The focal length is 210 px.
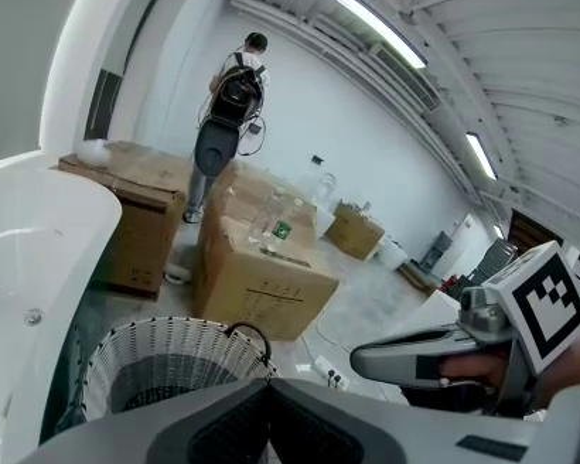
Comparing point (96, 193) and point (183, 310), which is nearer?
point (96, 193)

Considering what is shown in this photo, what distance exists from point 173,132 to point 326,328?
3.079m

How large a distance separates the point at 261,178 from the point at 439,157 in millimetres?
4447

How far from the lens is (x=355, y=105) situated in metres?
3.350

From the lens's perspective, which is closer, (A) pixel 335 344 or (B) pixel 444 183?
(A) pixel 335 344

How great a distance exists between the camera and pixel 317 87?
3.112m

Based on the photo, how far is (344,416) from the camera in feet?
0.191

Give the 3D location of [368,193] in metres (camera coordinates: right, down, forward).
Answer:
(1.489, -0.765, 4.054)

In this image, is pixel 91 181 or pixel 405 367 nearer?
pixel 405 367

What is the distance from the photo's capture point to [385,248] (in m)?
4.104

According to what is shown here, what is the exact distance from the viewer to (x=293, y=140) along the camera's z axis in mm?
3383

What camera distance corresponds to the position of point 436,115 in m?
3.174

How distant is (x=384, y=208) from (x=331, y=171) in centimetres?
139.7

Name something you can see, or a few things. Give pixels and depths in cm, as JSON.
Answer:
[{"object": "basket", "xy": [173, 357], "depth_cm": 43.1}]

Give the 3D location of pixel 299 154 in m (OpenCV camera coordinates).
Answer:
(0.159, -1.261, 3.496)

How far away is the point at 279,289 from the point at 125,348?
0.598m

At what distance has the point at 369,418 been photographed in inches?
2.20

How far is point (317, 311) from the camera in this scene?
99.6 cm
